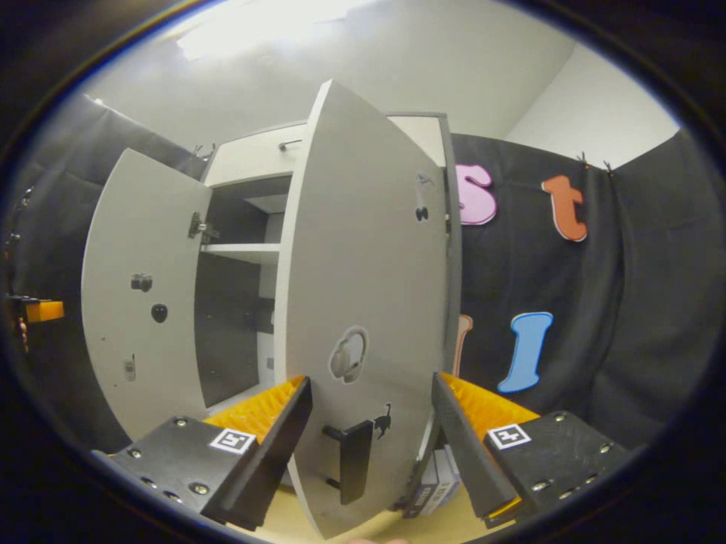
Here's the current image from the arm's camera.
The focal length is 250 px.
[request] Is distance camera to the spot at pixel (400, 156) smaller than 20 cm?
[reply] no
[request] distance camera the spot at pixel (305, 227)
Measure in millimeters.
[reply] Roughly 149 mm.
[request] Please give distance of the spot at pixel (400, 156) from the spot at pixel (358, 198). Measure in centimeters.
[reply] Roughly 11.1 cm in a straight line.
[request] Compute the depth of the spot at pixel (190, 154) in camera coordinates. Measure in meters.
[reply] Approximately 0.748 m.
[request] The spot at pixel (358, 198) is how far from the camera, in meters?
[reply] 0.189 m, roughly.
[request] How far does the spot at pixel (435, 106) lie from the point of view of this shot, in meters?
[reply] I'd estimate 1.496 m.
